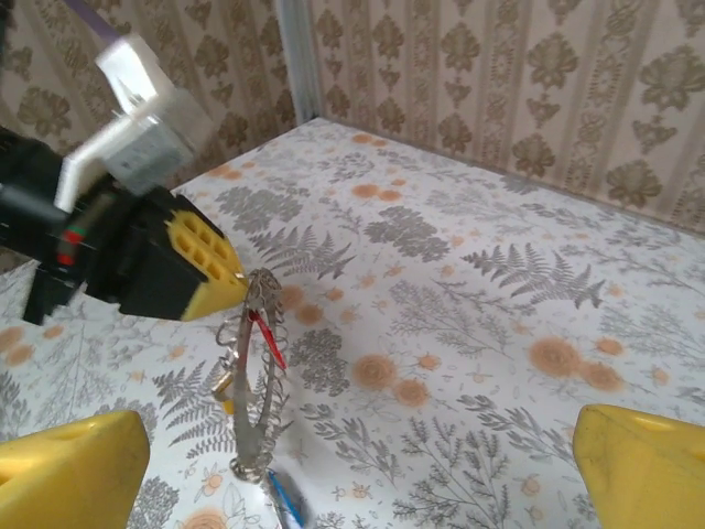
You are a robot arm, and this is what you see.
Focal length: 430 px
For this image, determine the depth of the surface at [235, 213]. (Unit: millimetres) 650
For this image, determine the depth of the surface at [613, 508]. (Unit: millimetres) 81
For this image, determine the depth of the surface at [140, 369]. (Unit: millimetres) 445
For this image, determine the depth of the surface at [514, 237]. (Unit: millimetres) 547
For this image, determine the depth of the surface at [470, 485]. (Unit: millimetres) 331
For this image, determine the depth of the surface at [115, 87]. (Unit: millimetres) 198
